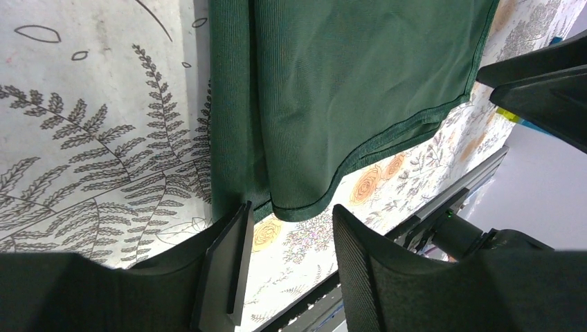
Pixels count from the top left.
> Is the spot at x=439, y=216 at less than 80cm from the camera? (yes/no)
Yes
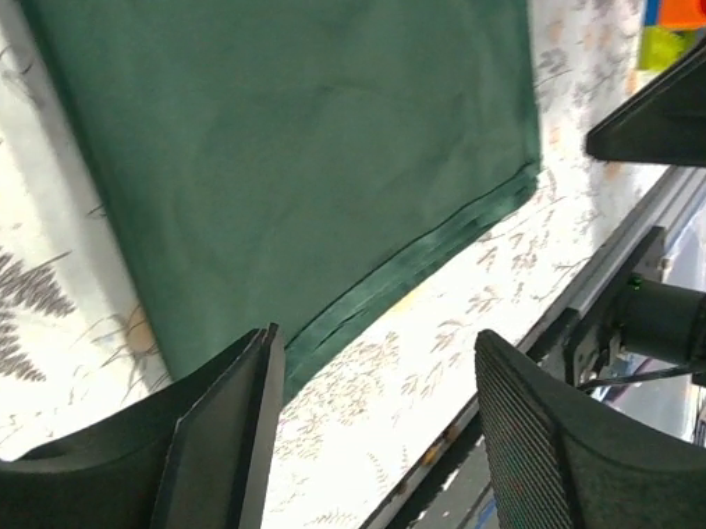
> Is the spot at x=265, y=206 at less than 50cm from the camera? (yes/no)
Yes
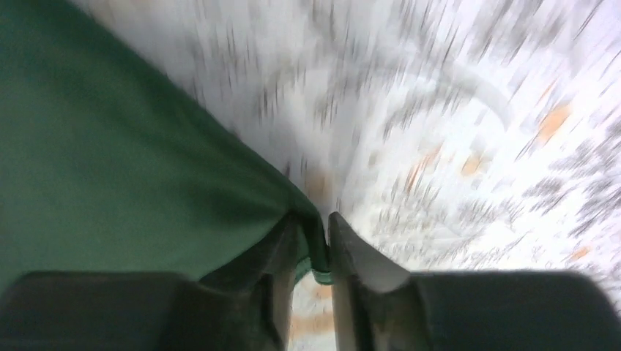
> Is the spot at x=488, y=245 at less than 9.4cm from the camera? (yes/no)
No
